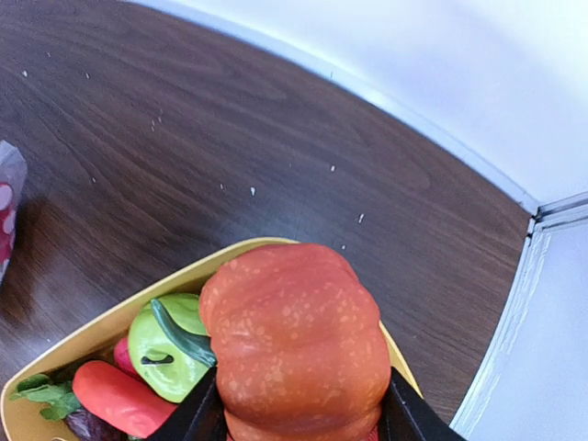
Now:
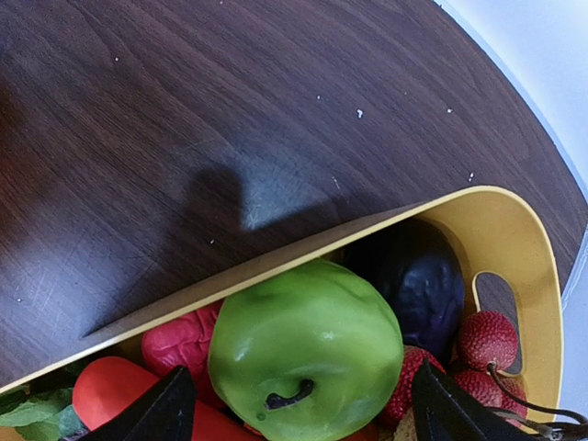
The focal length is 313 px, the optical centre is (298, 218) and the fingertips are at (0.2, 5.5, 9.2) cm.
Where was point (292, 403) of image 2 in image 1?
[156, 364]
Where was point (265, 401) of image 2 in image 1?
[140, 360]
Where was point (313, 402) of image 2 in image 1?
[173, 368]
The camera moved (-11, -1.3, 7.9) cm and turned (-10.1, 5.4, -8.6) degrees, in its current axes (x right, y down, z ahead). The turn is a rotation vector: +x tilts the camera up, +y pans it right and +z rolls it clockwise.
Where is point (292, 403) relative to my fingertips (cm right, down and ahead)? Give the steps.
In image 1: (156, 364)
Lens distortion: too large to triangulate
Depth by eye ≈ 8.5 cm
Right of the camera ≈ -0.2 cm
Down from the camera ≈ 5.7 cm
Offset = (right, down, depth) - fingertips = (-0.2, 5.7, 8.5) - (0.2, 5.5, 9.2) = (-0.4, 0.2, -0.7) cm
Between the fingers? yes
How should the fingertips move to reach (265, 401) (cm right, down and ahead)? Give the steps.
In image 1: (140, 360)
Lens distortion: too large to triangulate
Depth by eye ≈ 8.2 cm
Right of the camera ≈ -1.0 cm
Down from the camera ≈ 5.5 cm
Offset = (right, down, depth) - fingertips = (-1.0, 5.5, 8.2) - (0.2, 5.5, 9.2) = (-1.2, 0.0, -1.0) cm
Between the fingers? yes
